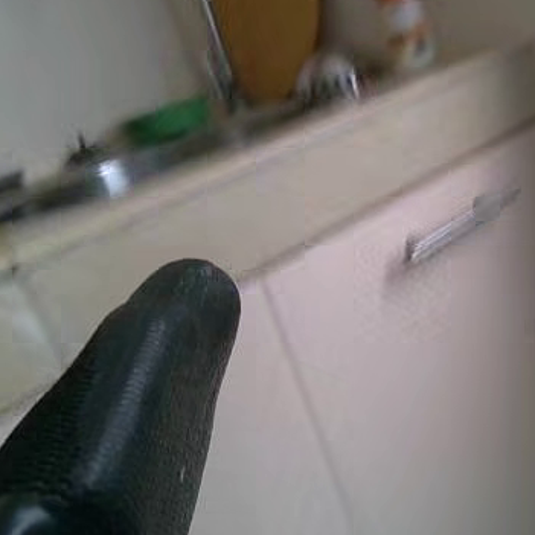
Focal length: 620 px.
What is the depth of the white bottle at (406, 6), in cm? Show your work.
True size ≈ 4.7 cm
Opposite edges: (383, 13), (421, 2)
Apparent size = √((421 − 383)² + (13 − 2)²) = 40 px
Distance from the camera = focal length × true size ÷ apparent size = 620 × 4.7 ÷ 40 = 72.8 cm
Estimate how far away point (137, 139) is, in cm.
93.2
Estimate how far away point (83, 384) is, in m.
0.066
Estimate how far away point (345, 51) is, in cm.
90.6
